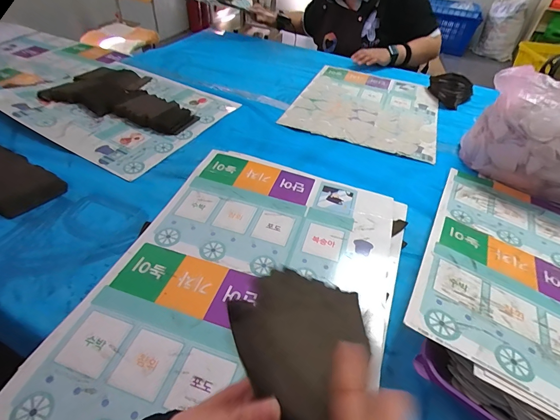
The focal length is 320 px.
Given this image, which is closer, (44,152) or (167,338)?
(167,338)

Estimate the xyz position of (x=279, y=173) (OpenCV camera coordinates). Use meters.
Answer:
(-0.001, -0.073, 0.634)

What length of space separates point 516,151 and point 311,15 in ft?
3.53

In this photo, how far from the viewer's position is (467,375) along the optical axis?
366mm

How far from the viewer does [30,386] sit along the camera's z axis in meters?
0.34

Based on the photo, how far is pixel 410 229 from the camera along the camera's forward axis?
1.838 ft

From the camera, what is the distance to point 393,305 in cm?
45.5

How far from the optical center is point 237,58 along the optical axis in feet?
3.58

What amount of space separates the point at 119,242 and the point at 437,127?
0.80 m

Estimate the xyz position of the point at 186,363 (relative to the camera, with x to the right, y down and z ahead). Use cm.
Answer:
(-11.0, 18.0, 37.5)

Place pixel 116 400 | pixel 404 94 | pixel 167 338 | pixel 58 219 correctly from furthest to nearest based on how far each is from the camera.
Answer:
pixel 404 94 → pixel 58 219 → pixel 167 338 → pixel 116 400

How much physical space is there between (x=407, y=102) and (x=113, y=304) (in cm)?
89.1

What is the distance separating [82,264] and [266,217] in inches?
11.19

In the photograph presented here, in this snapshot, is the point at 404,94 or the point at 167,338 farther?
the point at 404,94

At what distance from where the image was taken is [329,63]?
1107mm

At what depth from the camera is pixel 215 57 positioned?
1071 mm

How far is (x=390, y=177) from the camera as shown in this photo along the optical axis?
2.199ft

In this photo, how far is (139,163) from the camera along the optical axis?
0.63 m

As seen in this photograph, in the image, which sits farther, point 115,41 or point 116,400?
point 115,41

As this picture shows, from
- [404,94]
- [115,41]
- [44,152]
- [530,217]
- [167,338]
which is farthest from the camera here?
[115,41]

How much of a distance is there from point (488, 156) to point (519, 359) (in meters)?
0.44

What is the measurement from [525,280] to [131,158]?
70.5 centimetres

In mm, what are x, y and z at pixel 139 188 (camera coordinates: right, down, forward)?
(-258, -39, 586)
